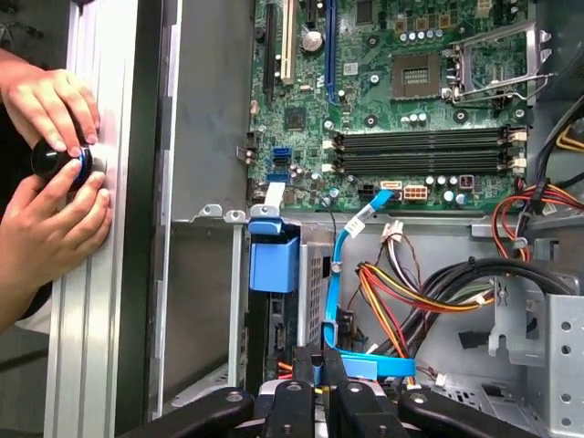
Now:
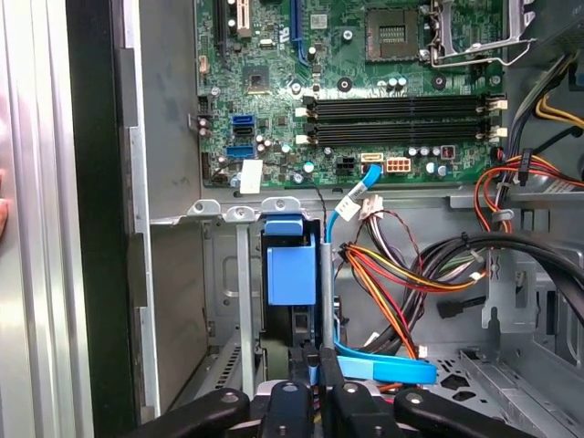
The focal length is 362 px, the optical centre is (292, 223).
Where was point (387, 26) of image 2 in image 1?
[411, 70]
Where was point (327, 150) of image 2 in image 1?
[349, 177]
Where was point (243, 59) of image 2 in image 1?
[286, 102]
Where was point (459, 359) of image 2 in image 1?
[478, 392]
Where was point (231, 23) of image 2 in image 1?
[276, 74]
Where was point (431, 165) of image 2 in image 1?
[448, 193]
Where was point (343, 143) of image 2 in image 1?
[366, 172]
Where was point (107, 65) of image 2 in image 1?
[152, 108]
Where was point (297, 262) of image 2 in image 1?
[275, 256]
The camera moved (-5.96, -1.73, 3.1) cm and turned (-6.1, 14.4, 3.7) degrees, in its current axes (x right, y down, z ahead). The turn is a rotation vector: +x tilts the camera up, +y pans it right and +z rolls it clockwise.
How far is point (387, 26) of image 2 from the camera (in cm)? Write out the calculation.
Same point in image 1: (411, 70)
Lens distortion: small
With the camera's turn undone = (411, 70) rotated by (6.1, -14.4, -3.7) degrees = (308, 26)
Parallax in x = 308 - 387 = -79 px
Pixels from centre = 308 - 292 = 16 px
Depth = (focal length * move right - pixels from centre * move ahead) / parallax = (362 * (-5.96) - 16 * 3.1) / (-79) = (-2157.52 - 49.6) / (-79) = -2207.12 / (-79) = 27.9 cm
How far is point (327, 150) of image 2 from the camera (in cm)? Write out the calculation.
Same point in image 1: (349, 177)
Lens distortion: small
With the camera's turn undone = (349, 177) rotated by (6.1, -14.4, -3.7) degrees = (253, 137)
Parallax in x = 253 - 327 = -74 px
Pixels from centre = 253 - 292 = -39 px
Depth = (focal length * move right - pixels from centre * move ahead) / parallax = (362 * (-5.96) - (-39) * 3.1) / (-74) = (-2157.52 - (-120.9)) / (-74) = -2036.62 / (-74) = 27.5 cm
